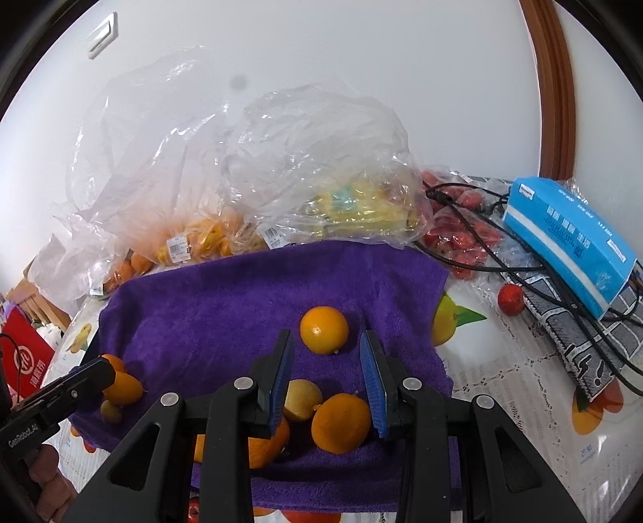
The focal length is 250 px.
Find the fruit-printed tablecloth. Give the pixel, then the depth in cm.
(514, 381), 12.3 centimetres

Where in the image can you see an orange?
(340, 423)

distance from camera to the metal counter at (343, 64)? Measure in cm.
No metal counter in view

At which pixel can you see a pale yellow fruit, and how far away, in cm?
(302, 400), 13.0 centimetres

